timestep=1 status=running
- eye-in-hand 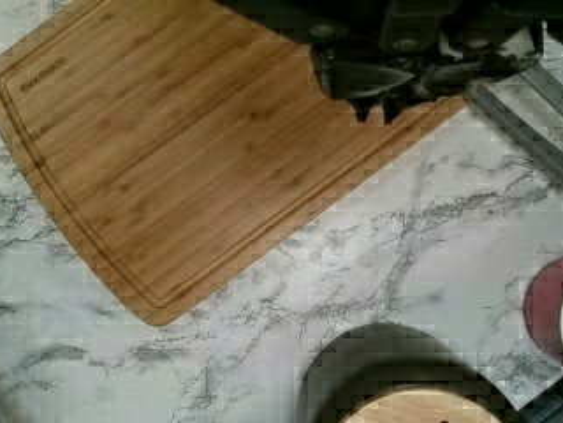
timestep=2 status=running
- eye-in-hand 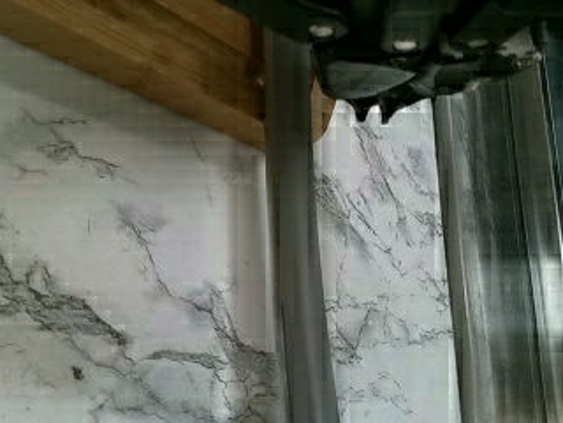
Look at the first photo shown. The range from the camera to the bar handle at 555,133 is twenty inches.
